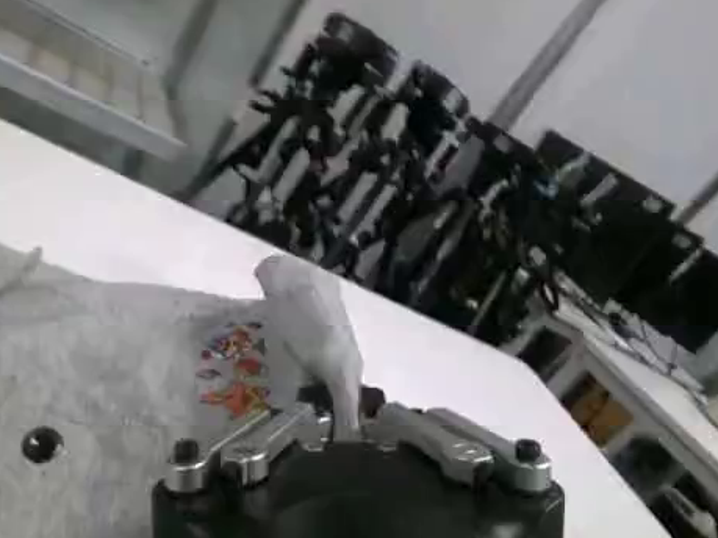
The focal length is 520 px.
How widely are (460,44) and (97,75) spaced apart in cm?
114.1

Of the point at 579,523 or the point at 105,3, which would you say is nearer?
the point at 579,523

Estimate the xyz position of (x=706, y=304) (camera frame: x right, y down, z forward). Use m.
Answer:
(1.170, 0.120, 1.858)

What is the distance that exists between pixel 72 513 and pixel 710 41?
2.456m

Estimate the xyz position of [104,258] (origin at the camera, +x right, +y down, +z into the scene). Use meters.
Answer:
(-0.181, -0.007, 0.349)

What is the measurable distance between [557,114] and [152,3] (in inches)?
57.23

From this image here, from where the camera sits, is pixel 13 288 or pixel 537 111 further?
pixel 537 111

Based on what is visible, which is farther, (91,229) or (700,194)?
(700,194)

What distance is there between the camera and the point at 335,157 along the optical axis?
3.266 feet

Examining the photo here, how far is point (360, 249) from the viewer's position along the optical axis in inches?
53.64

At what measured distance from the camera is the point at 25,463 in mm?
199

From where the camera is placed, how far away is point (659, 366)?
71.42 inches

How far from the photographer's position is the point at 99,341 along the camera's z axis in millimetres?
272

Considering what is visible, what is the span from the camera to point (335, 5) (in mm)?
1402

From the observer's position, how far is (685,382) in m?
1.875

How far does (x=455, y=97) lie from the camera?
3.952 feet

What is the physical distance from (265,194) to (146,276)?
691 millimetres

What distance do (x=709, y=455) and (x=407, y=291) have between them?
0.714 m

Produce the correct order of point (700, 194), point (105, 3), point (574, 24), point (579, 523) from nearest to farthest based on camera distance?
point (579, 523) → point (105, 3) → point (574, 24) → point (700, 194)

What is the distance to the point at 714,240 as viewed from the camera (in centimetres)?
261.5

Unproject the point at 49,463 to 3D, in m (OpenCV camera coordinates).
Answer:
(-0.131, 0.083, 0.206)

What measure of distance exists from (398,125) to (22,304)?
106.5 cm

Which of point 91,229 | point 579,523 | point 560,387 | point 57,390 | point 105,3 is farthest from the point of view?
point 560,387
